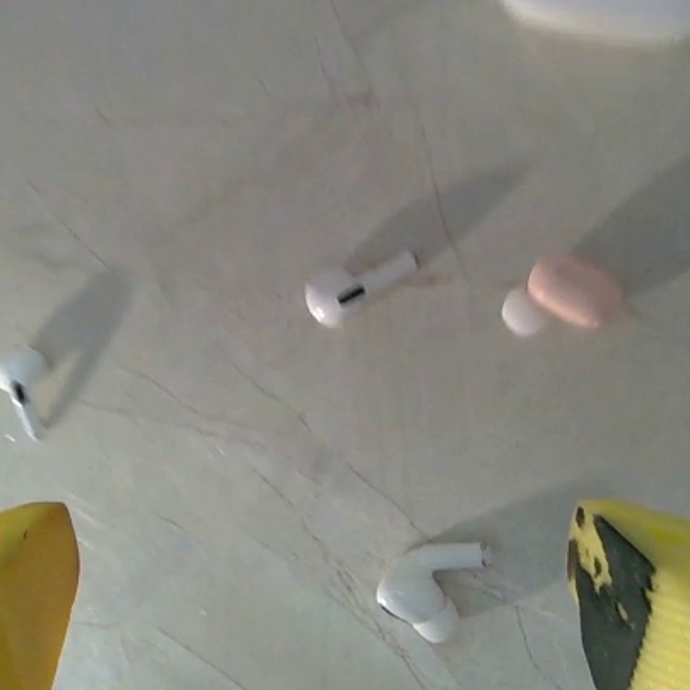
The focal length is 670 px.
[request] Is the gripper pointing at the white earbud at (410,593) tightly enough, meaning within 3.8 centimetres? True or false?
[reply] False.
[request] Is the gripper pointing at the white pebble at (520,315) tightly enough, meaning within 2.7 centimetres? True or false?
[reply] False.
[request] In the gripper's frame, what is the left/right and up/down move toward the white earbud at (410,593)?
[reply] 2.5 centimetres right, then 7.9 centimetres down.
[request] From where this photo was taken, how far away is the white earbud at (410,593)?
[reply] About 17.7 centimetres.
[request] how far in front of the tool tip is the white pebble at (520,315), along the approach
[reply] About 7.7 centimetres.
